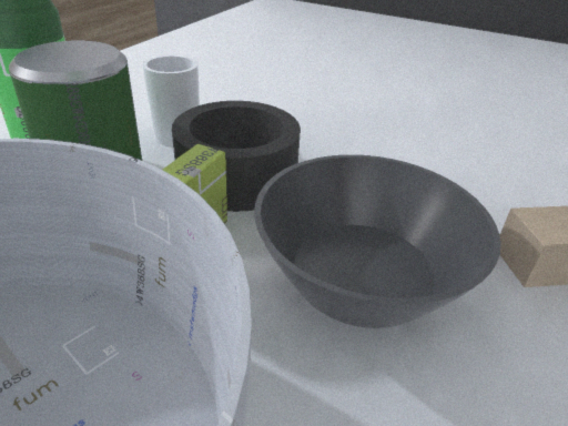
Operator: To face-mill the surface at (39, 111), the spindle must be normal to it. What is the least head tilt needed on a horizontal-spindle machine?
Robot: 0 deg
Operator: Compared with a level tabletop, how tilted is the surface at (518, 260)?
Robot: 90 deg
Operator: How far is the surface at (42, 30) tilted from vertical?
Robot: 0 deg
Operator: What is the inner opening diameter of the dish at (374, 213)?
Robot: 13.9 centimetres
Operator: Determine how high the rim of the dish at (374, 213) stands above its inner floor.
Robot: 4.5 centimetres
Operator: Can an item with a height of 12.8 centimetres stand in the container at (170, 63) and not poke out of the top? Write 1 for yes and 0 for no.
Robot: 0
